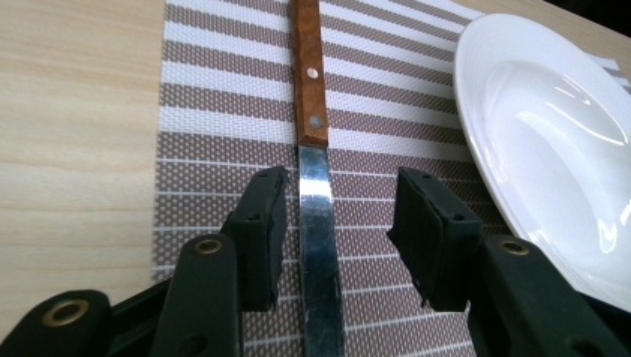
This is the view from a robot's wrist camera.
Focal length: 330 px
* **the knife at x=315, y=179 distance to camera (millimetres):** 134
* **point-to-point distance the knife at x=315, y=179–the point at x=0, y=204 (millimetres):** 100
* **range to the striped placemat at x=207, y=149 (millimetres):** 125
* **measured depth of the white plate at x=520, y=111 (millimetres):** 214
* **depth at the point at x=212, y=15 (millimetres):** 155
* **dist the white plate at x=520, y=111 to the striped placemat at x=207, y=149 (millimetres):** 201
